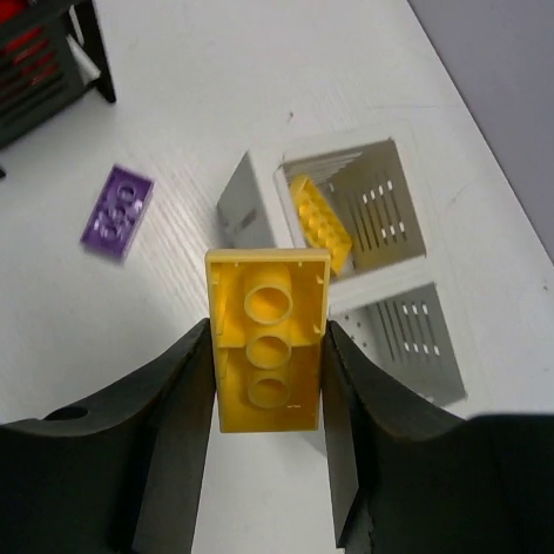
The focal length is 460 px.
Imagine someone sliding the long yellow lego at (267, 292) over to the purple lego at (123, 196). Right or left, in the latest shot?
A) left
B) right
A)
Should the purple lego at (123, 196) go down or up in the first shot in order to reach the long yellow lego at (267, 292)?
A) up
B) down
B)
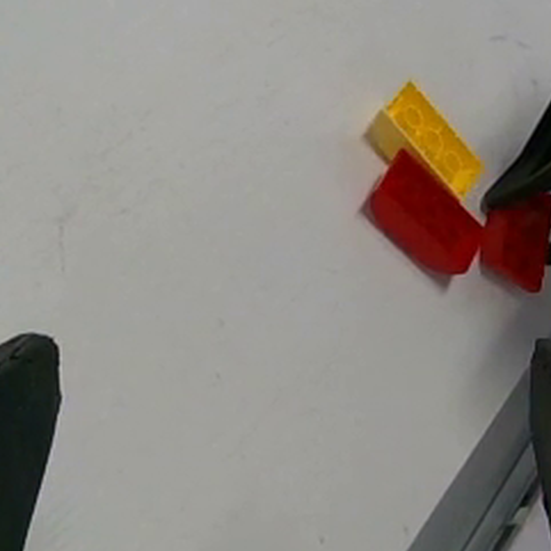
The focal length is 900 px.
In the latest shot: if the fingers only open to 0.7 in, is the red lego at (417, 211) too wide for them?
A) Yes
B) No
A)
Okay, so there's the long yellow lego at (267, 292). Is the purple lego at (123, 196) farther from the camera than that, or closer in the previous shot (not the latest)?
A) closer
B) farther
B)
